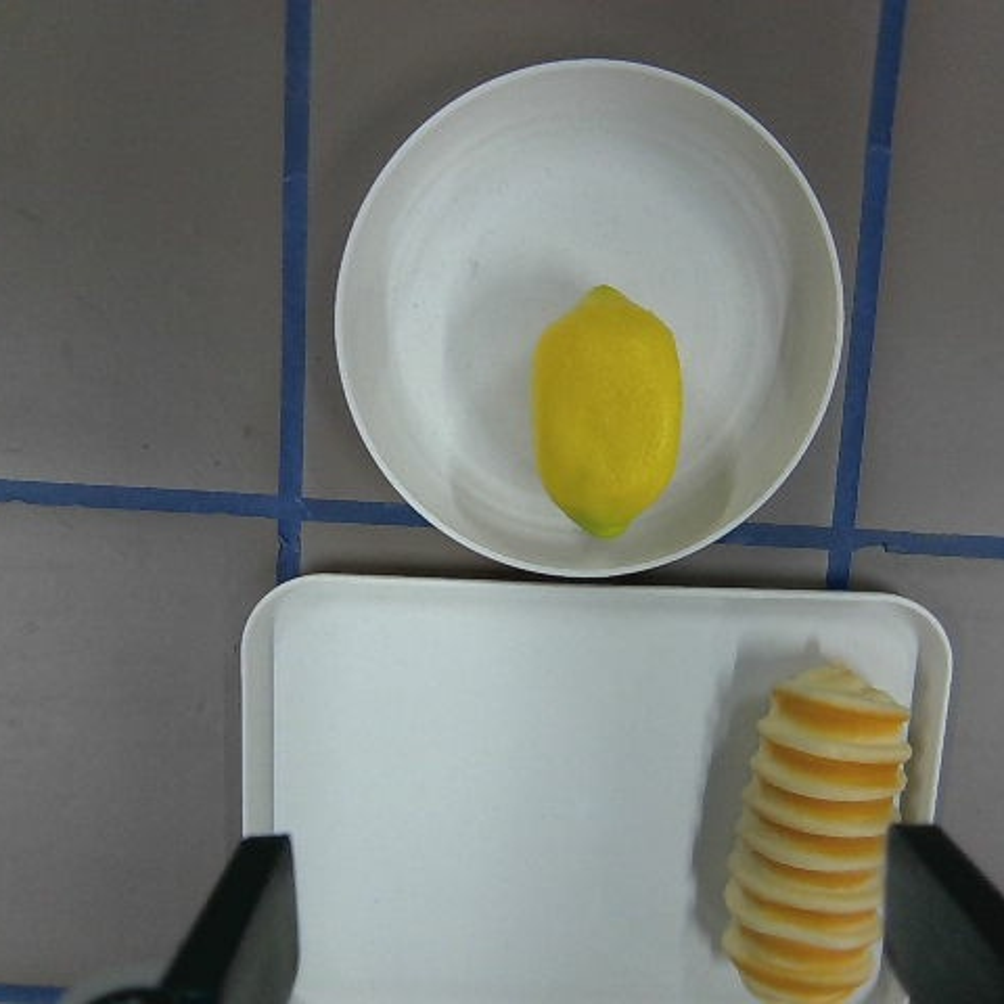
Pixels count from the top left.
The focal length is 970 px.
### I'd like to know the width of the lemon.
Approximately 2.2 in

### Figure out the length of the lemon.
Approximately 3.8 in

